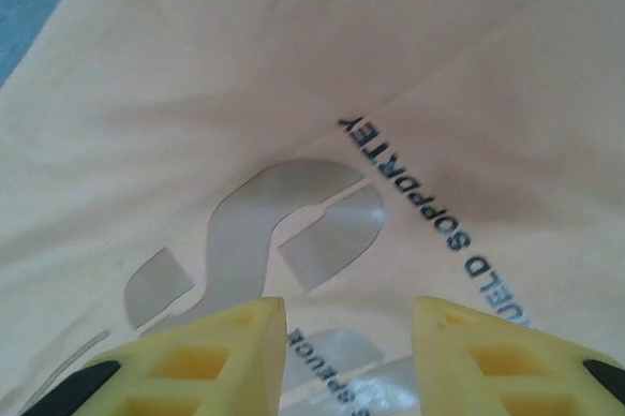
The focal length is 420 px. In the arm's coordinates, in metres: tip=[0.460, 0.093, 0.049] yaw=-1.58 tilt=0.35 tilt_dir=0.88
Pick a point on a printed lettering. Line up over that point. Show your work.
Printed lettering: pixel (477, 266)
Going straight down, the gripper lands at: (375, 260)
Gap right in the picture: about 0.028 m
Gap up in the picture: about 0.001 m
Picture right, in the arm's axes = (cos(yaw), sin(yaw)) = (cos(-1.58), sin(-1.58)) = (-0.009, -1.000)
Picture up, in the arm's axes = (-sin(yaw), cos(yaw)) = (1.000, -0.009)
Move = gap right * picture right + gap up * picture up = 0.028 * (-0.009, -1.000) + 0.001 * (1.000, -0.009) = (0.001, -0.028) m
Goal = tip + move = (0.460, 0.093) + (0.001, -0.028) = (0.461, 0.065) m
Length of the move = sqrt(0.001^2 + (-0.028)^2) = 0.028 m
Lined up before moving (within 0.02 m)? 0.028 >= 0.02, so no
